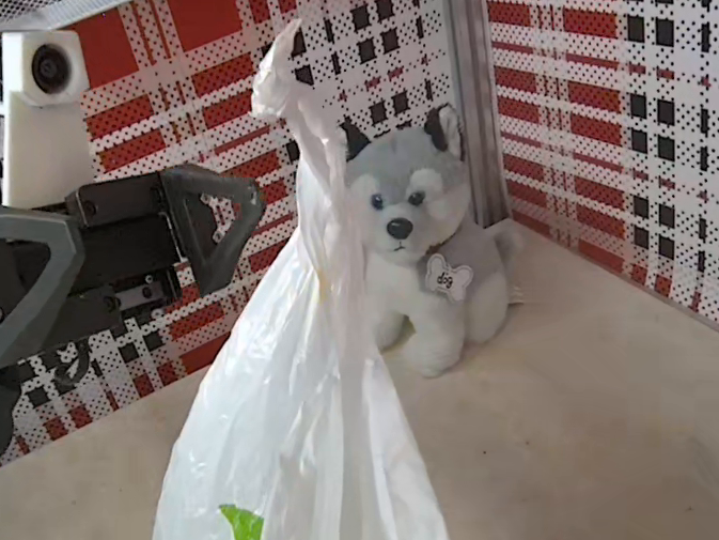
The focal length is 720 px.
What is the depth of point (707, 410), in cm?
59.5
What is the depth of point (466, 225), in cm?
69.8
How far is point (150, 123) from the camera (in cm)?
74.9
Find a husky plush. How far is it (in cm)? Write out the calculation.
Location: (438, 283)
Edges: (416, 127), (459, 359)
Apparent size = √((459 − 416)² + (359 − 127)²) = 236 px
Real size ≈ 21.0 cm
Distance = focal length × real size ÷ apparent size = 720 × 21.0 ÷ 236 = 64.1 cm
